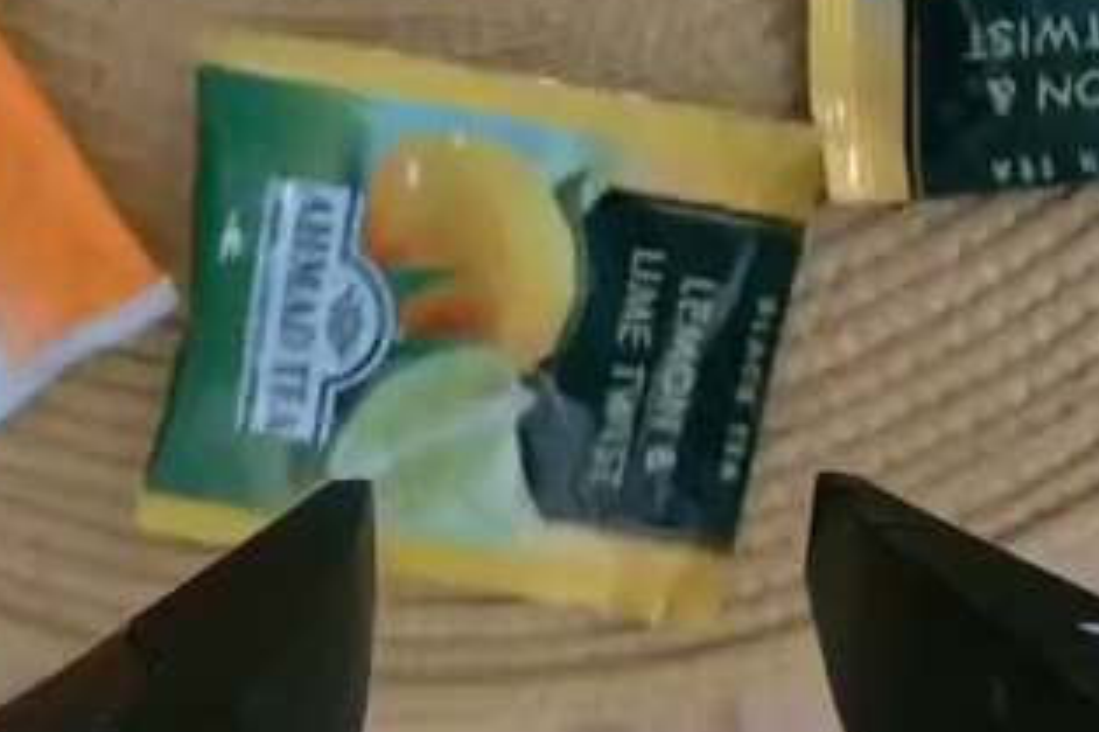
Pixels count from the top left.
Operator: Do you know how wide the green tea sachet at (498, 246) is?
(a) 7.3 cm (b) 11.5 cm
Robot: (a) 7.3 cm
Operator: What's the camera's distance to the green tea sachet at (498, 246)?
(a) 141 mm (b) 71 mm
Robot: (a) 141 mm
